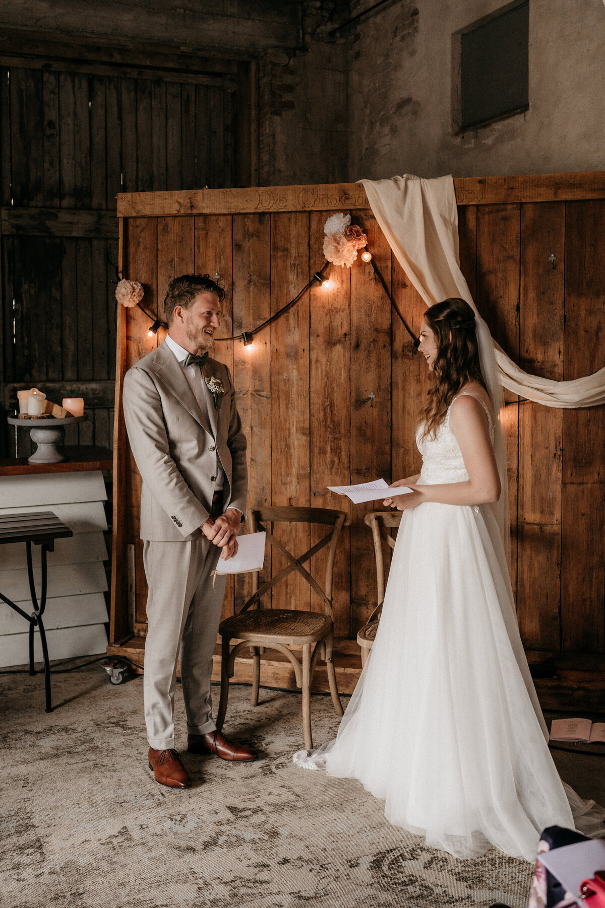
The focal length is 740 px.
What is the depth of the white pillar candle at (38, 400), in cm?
395.7
